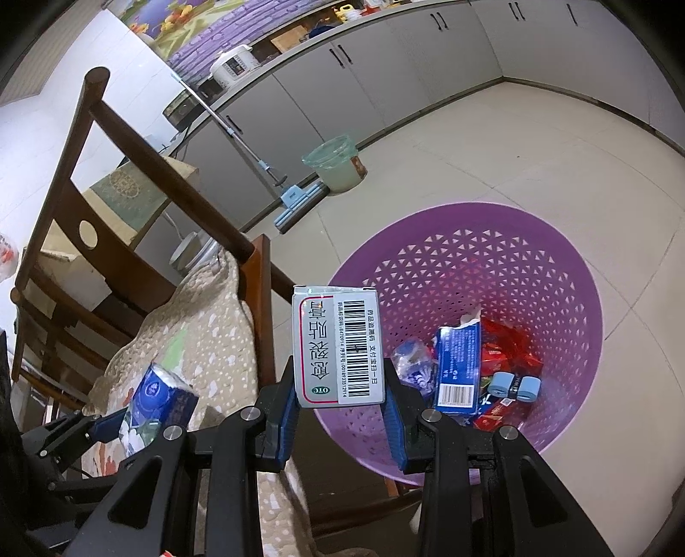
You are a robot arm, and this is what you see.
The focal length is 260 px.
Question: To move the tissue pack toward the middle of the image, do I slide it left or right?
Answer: right

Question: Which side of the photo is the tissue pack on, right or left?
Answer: left

